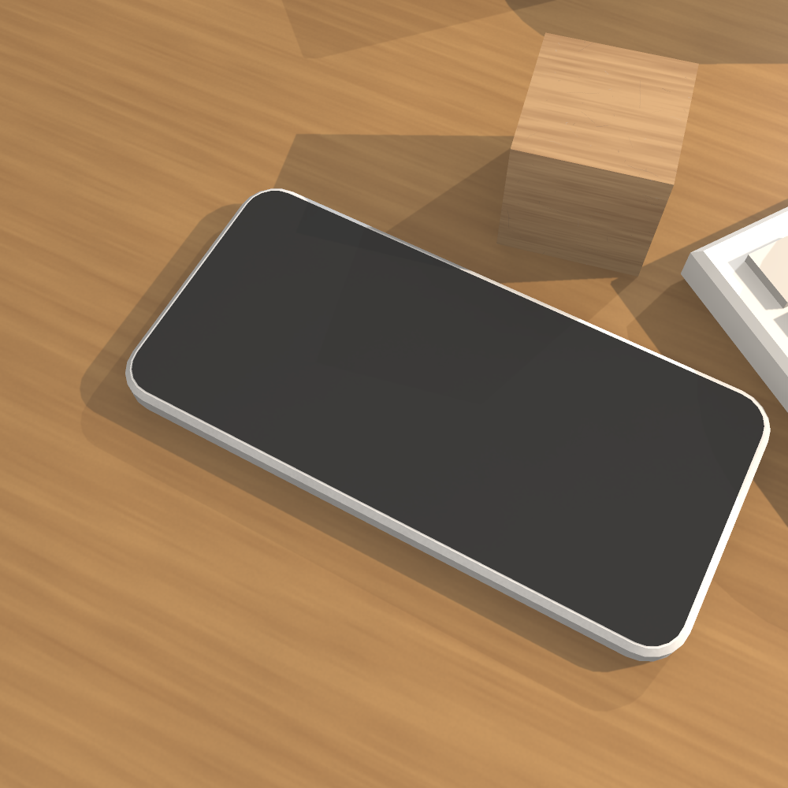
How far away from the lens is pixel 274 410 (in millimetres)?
241

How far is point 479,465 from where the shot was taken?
0.234 meters

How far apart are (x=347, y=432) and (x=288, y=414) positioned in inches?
0.61

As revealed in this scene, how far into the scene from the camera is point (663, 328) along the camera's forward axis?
26.0 cm

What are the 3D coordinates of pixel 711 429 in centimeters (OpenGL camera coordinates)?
(7.7, -0.9, -23.8)

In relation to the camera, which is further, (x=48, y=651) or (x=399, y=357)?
(x=399, y=357)

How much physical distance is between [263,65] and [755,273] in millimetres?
158

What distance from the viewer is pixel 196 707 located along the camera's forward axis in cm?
21.8

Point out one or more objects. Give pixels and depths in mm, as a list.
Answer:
- block (595,153): 236 mm

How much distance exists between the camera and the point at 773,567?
0.231 meters

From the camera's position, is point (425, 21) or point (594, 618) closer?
point (594, 618)

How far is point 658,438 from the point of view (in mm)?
237

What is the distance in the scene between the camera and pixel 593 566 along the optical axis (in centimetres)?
22.3

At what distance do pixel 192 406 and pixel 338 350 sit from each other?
0.039 meters

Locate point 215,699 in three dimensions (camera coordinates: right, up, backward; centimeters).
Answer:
(-4.0, -6.8, -21.9)

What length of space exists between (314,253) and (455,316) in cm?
4.2

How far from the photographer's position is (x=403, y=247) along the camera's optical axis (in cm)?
26.2

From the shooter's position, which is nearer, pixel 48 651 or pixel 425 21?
pixel 48 651
